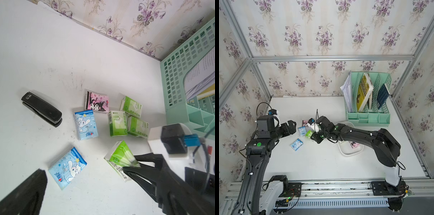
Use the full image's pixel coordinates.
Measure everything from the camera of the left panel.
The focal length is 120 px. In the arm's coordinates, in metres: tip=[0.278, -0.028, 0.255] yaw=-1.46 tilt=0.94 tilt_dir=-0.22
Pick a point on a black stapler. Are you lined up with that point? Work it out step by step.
Black stapler: pixel (42, 109)
Where the gripper would land, going straight down: (65, 165)
Offset right in the image: about -0.070 m
Offset up in the image: about 0.115 m
Image right, in the arm's axes = (cos(yaw), sin(yaw)) = (cos(-1.46), sin(-1.46)) = (0.111, -0.994)
Image up, in the arm's axes = (-sin(yaw), cos(yaw)) = (0.994, 0.111)
Move = offset right * image right + offset up * image up = -0.070 * (0.111, -0.994) + 0.115 * (0.994, 0.111) = (0.107, 0.082) m
Goal = tip + move = (0.278, -0.028) + (0.107, 0.082) = (0.385, 0.054) m
Length of the move = sqrt(0.107^2 + 0.082^2) = 0.135 m
Lined up (within 0.02 m)? 0.135 >= 0.02, so no
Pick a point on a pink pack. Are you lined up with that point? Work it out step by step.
Pink pack: pixel (96, 101)
Where the gripper would land, going straight down: (65, 165)
Offset right in the image: about 0.073 m
Offset up in the image: about 0.165 m
Image right, in the arm's axes = (cos(yaw), sin(yaw)) = (cos(-1.46), sin(-1.46)) = (0.111, -0.994)
Image up, in the arm's axes = (-sin(yaw), cos(yaw)) = (0.994, 0.111)
Move = offset right * image right + offset up * image up = 0.073 * (0.111, -0.994) + 0.165 * (0.994, 0.111) = (0.172, -0.054) m
Goal = tip + move = (0.278, -0.028) + (0.172, -0.054) = (0.450, -0.082) m
Length of the move = sqrt(0.172^2 + (-0.054)^2) = 0.180 m
Lined up (within 0.02 m)? 0.180 >= 0.02, so no
